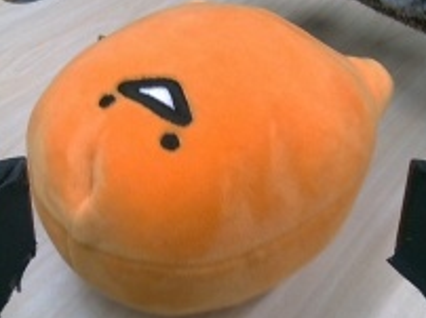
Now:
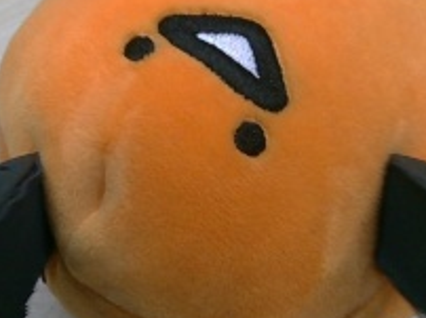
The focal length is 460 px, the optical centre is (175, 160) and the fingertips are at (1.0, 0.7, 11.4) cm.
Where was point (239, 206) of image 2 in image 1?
[165, 178]
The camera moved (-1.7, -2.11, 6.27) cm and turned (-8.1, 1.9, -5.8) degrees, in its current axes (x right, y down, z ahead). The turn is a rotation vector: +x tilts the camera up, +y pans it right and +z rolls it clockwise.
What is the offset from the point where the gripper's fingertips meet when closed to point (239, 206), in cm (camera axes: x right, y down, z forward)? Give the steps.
Same point in image 1: (165, 178)
Lens distortion: small
Corrected for the turn = (165, 178) rotated by (8.1, -1.9, 5.8) degrees = (151, 111)
Disparity in y = 111 - 206 = -95 px
Pixels from centre = 111 - 160 = -49 px
Depth = (focal length * move down - pixels from centre * move ahead) / disparity = (460 * (-2.11) - (-49) * 6.27) / (-95) = (-970.6 - (-307.23)) / (-95) = -663.37 / (-95) = 7.0 cm
Right of the camera = (x - centre x) * depth / focal length = (239 - 175) * 7.0 / 460 = 1.0 cm
Down from the camera = (y - centre y) * depth / focal length = (206 - 160) * 7.0 / 460 = 0.7 cm
Offset = (right, down, depth) - fingertips = (1.0, 0.7, 7.0) - (1.0, 0.7, 11.4) = (0.0, 0.0, -4.4) cm
Between the fingers? maybe
